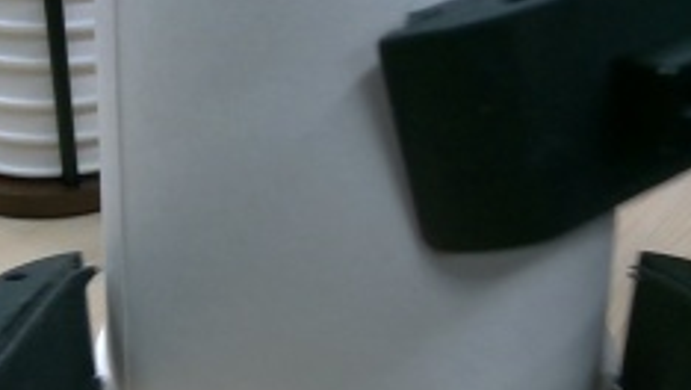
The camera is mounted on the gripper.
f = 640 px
Q1. distance camera the surface at 509,335
Use cm. Answer in JSON.
A1. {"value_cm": 9}

Q2. Depth to the surface at 662,13, please. Use cm. Answer in JSON.
A2. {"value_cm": 7}

Q3. I need the actual distance from the surface at 506,63 to the surface at 509,335, not the on-screen one. Use cm. Answer in JSON.
A3. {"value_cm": 4}

